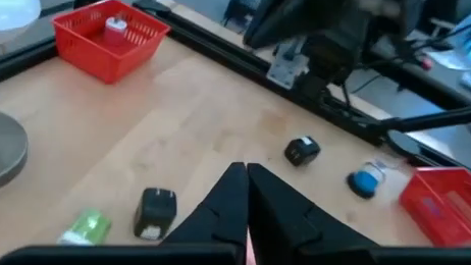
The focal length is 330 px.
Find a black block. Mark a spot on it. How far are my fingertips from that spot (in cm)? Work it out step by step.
Where the fingertips would meet: at (244, 174), depth ≈ 11.0 cm
Black block: at (155, 214), depth ≈ 29.3 cm
Ahead = object depth - fingertip depth = 29.3 - 11.0 = 18.3 cm
Right of the fingertips ≈ -6.2 cm
Down from the fingertips ≈ 6.8 cm
Straight-line distance = √(ahead² + right² + down²) = √(18.3² + (-6.2)² + 6.8²) = 20.5 cm
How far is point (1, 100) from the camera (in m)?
0.369
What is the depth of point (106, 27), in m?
0.520
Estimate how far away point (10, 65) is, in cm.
39.5
